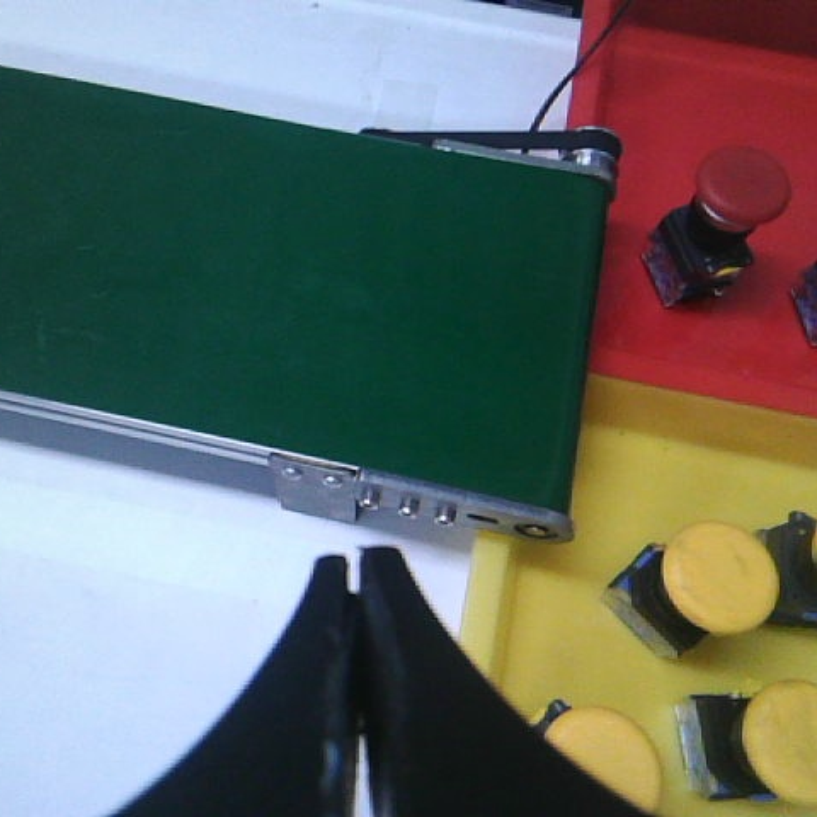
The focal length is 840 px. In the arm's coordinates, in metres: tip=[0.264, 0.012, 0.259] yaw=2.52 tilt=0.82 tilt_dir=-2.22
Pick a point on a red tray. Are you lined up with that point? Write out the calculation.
Red tray: pixel (805, 223)
Where the gripper would land, going straight down: (353, 744)
Gap right in the picture ≈ 0.231 m
Gap up in the picture ≈ 0.239 m
Picture right, in the arm's axes = (cos(yaw), sin(yaw)) = (cos(2.52), sin(2.52)) = (-0.813, 0.582)
Picture up, in the arm's axes = (-sin(yaw), cos(yaw)) = (-0.582, -0.813)
Move = gap right · picture right + gap up · picture up = 0.231 · (-0.813, 0.582) + 0.239 · (-0.582, -0.813) = (-0.327, -0.060) m
New position = tip + move = (0.264, 0.012) + (-0.327, -0.060) = (-0.063, -0.048) m
Length of the move = √((-0.327)² + (-0.060)²) = 0.332 m
Lined up (within 0.02 m)? 0.332 ≥ 0.02, so no
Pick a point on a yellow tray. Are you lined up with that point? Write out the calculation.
Yellow tray: pixel (613, 509)
Where the gripper would land, going straight down: (353, 744)
Gap right in the picture ≈ 0.115 m
Gap up in the picture ≈ 0.094 m
Picture right, in the arm's axes = (cos(yaw), sin(yaw)) = (cos(2.52), sin(2.52)) = (-0.813, 0.582)
Picture up, in the arm's axes = (-sin(yaw), cos(yaw)) = (-0.582, -0.813)
Move = gap right · picture right + gap up · picture up = 0.115 · (-0.813, 0.582) + 0.094 · (-0.582, -0.813) = (-0.148, -0.009) m
New position = tip + move = (0.264, 0.012) + (-0.148, -0.009) = (0.116, 0.003) m
Length of the move = √((-0.148)² + (-0.009)²) = 0.148 m
Lined up (within 0.02 m)? 0.148 ≥ 0.02, so no
